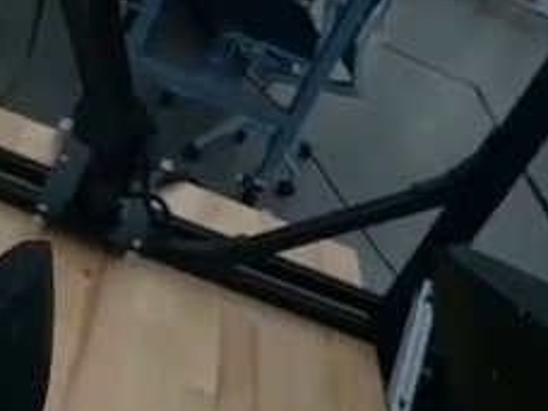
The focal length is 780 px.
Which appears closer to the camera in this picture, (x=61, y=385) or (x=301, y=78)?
(x=61, y=385)

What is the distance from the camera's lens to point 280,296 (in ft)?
2.999

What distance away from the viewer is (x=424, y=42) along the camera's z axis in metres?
5.295

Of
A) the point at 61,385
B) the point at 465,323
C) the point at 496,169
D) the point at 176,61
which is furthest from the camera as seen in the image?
the point at 176,61

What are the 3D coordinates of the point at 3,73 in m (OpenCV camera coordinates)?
(-1.003, -0.489, 2.773)

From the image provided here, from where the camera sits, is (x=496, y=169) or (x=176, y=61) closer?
(x=496, y=169)

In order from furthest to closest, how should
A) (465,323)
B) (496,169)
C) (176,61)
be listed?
1. (176,61)
2. (496,169)
3. (465,323)

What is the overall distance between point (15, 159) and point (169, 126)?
6.916 ft

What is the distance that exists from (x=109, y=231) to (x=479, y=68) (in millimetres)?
4652

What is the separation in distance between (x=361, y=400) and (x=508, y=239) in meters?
2.893

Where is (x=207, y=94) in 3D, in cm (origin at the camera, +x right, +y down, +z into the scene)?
(-22.6, -37.4, 260.2)

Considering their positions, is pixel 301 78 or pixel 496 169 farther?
pixel 301 78

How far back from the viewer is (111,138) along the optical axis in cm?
78.0

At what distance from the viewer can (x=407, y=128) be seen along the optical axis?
4.069 metres

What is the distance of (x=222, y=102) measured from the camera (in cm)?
262.0

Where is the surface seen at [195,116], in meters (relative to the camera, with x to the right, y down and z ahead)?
(-0.320, -0.362, 3.124)

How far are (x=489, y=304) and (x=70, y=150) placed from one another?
836 millimetres

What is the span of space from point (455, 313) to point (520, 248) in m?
3.600

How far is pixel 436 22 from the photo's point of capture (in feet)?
18.132

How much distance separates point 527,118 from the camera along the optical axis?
2.550 feet

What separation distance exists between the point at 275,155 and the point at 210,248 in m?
1.808

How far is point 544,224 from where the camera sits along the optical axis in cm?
392.0

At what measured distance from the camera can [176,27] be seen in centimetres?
290.4
